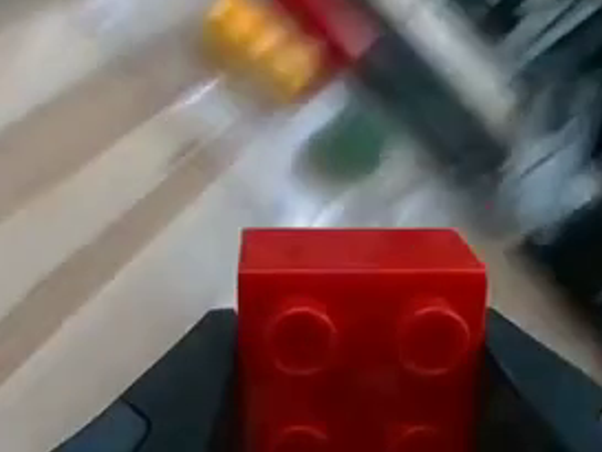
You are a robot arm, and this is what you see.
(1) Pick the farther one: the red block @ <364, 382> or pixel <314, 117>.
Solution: Pixel <314, 117>.
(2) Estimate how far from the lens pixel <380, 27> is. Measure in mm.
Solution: 505mm.
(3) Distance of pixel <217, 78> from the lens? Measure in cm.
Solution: 38.4cm.
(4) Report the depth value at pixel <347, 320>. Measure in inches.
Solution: 3.5in.
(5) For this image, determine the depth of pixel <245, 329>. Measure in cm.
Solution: 8.9cm.
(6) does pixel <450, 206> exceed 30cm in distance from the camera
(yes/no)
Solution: Yes.
